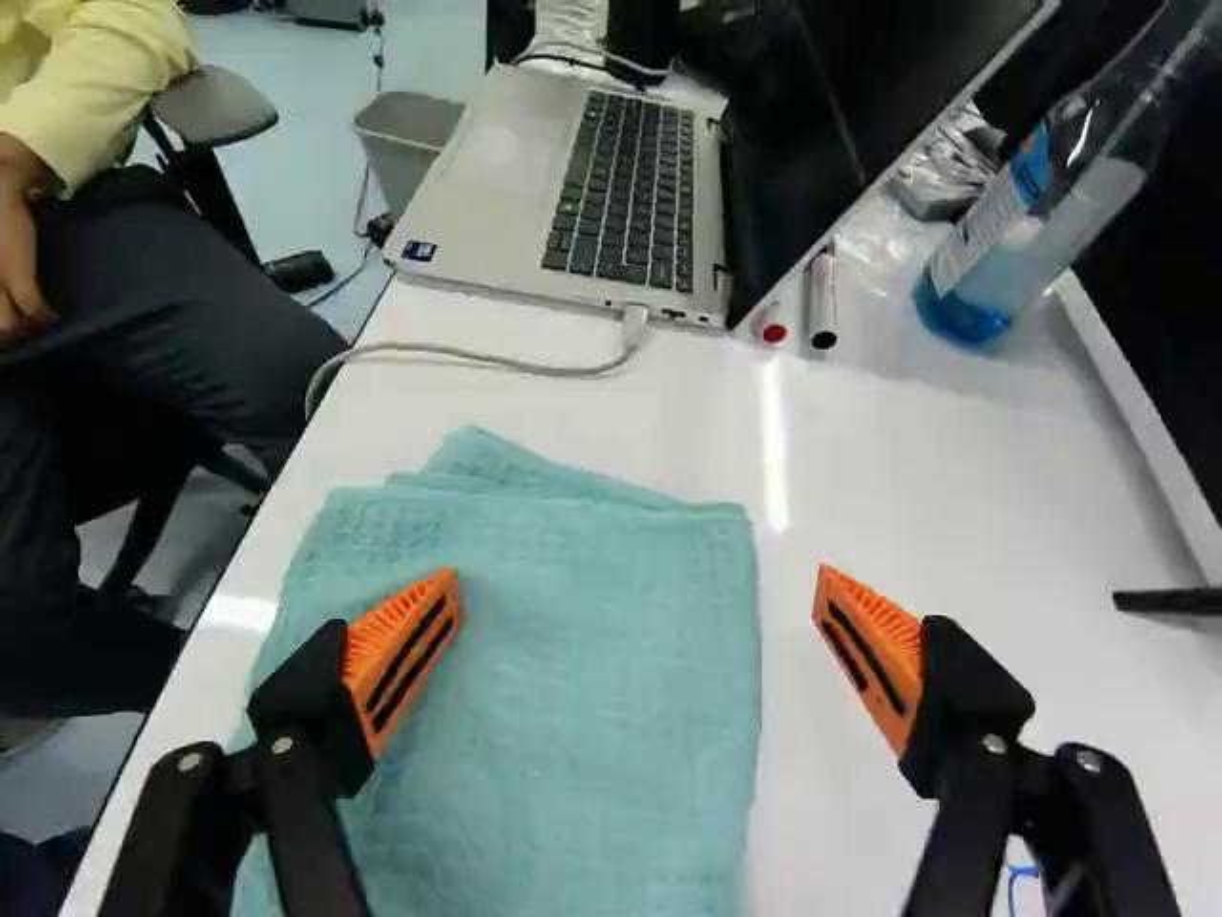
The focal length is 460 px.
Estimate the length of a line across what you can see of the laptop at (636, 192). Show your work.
Real size ≈ 30.7 cm
Edges: (387, 251), (943, 120)
Size in the image = √((943 − 387)² + (251 − 120)²) = 571 px
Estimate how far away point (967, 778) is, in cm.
9.6
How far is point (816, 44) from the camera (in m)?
0.317
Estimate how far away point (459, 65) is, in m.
2.088
